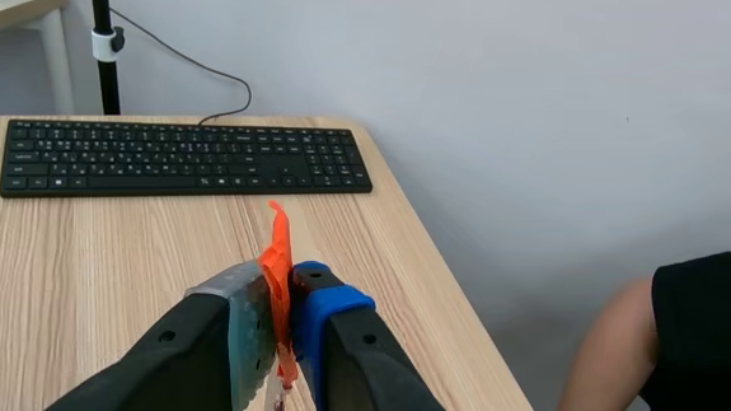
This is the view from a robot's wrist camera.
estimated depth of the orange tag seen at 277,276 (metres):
0.121
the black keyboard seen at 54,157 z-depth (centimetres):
53.0
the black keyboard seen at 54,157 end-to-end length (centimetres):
40.7
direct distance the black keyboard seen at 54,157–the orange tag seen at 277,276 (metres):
0.514
